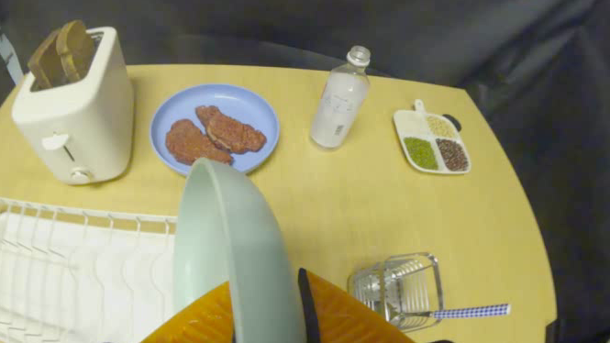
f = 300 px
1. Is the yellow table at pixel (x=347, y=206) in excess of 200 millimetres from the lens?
yes
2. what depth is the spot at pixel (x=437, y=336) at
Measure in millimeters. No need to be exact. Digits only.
337
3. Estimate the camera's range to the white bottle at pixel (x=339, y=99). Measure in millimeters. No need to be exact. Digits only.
397
